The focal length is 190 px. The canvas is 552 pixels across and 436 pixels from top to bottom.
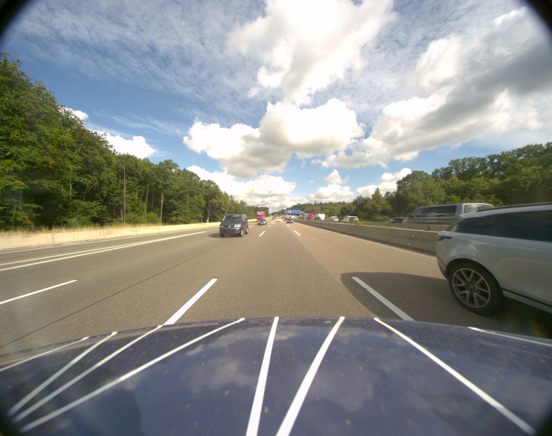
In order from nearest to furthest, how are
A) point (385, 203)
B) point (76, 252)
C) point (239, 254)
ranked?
point (239, 254) → point (76, 252) → point (385, 203)

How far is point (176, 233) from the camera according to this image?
76.3 feet

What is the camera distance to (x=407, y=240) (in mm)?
4468

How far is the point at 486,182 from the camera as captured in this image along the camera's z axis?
46001 mm

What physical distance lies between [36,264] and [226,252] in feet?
24.4

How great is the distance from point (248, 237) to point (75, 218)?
3741 centimetres

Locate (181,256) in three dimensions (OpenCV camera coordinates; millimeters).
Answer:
(-4380, 1670, 8868)

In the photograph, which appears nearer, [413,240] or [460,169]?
[413,240]

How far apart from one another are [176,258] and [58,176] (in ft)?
151

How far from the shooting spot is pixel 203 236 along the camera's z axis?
19001mm

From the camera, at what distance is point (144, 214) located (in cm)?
6418

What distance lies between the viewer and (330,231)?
21.7 metres

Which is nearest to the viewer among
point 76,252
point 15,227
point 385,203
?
point 76,252

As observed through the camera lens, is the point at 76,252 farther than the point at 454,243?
Yes

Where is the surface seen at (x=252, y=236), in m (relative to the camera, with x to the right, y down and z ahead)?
(-2.24, 1.49, 17.87)

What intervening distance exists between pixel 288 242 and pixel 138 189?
219 ft

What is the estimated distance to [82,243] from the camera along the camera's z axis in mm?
14536

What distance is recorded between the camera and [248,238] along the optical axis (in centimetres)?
1617

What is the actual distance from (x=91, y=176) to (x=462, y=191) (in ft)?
294

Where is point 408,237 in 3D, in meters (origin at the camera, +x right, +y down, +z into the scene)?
(3.03, 0.41, 4.45)

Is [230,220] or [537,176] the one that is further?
[537,176]

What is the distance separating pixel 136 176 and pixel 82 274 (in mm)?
68379

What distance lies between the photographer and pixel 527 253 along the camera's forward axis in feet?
8.55
